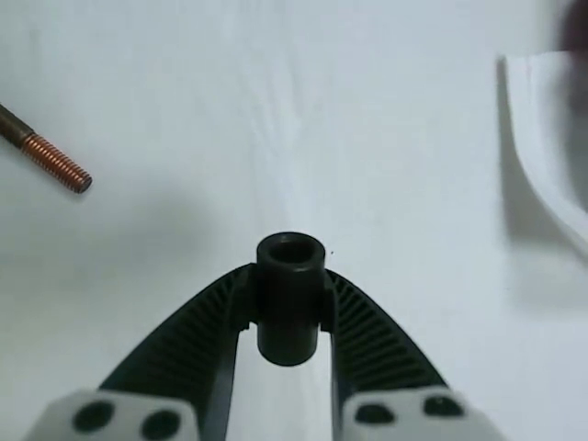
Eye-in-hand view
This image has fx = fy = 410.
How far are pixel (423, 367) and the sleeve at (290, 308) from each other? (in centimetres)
4.2
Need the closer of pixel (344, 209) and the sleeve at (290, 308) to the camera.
sleeve at (290, 308)
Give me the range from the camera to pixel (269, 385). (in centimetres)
18.5
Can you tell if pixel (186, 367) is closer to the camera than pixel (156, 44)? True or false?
true
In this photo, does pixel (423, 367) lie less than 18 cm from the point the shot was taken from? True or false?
true
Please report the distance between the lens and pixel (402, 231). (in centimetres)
19.3
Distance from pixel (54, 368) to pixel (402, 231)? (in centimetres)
16.3
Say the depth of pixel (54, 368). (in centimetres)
17.5
